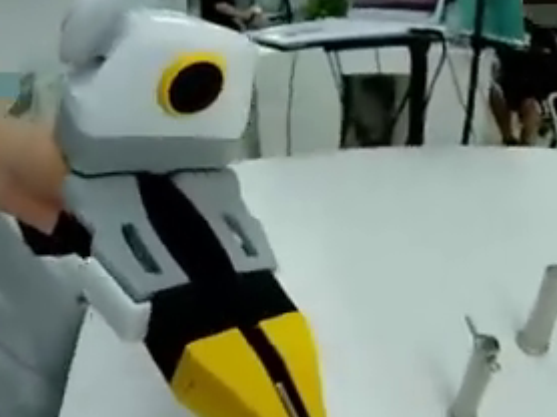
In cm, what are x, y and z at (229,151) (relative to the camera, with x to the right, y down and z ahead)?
(-2.2, -2.6, 18.9)

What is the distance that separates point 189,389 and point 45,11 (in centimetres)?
375.7

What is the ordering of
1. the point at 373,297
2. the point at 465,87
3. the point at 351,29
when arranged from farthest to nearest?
the point at 465,87, the point at 351,29, the point at 373,297

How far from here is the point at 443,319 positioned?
0.28 m

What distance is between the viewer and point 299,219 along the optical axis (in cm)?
41.9

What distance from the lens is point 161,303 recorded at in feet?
0.41

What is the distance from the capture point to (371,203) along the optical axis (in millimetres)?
440

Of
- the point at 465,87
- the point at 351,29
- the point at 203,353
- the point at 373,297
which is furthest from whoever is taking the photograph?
the point at 465,87

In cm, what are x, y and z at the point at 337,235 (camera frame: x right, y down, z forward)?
(5.4, 2.4, 38.7)

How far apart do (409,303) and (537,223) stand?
0.21 metres

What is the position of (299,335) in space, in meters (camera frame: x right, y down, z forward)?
(0.007, 0.043, 0.141)

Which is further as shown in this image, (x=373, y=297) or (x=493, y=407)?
(x=373, y=297)

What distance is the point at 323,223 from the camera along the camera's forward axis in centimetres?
40.9

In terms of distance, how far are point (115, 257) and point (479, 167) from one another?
0.52 metres

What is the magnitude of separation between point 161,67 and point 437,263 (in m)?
0.28

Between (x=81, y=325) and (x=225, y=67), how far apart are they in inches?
10.54

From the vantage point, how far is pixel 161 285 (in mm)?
131

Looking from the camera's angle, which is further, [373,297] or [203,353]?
[373,297]

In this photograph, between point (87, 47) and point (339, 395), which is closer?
point (87, 47)

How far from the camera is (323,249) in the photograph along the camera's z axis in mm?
368

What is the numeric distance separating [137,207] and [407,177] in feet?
1.32

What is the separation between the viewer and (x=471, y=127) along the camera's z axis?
1.83 meters

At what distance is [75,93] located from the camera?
14.1cm
